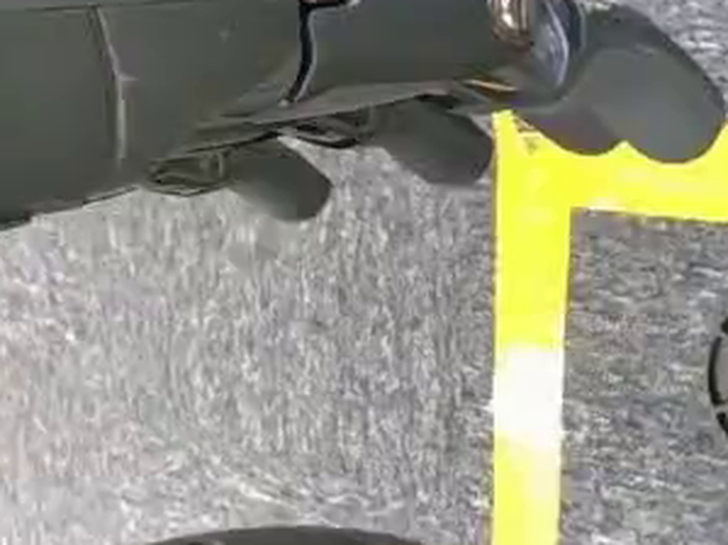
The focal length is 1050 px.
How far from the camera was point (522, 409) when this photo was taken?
31.82 inches

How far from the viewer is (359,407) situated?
3.088 feet

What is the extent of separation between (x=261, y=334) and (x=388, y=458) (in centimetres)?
18.5

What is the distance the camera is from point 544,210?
0.766 metres

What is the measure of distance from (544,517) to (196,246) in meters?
0.457

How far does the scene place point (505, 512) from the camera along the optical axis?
2.742 feet

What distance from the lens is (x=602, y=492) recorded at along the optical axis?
76.8 cm

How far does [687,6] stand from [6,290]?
954 mm

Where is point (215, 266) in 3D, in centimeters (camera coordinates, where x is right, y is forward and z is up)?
(-14.3, 105.0, 0.3)

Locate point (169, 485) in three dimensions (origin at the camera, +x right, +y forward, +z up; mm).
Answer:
(-215, 1167, -239)

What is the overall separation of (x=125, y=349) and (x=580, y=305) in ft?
1.978

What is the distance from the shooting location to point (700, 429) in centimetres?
70.3

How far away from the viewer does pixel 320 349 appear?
96.4 centimetres

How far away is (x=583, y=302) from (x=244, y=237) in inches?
14.86

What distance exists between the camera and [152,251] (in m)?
1.119

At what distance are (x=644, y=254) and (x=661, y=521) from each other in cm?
19.7

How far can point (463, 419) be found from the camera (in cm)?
85.7

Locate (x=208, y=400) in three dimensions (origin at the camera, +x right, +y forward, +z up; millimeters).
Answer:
(-160, 1094, -135)
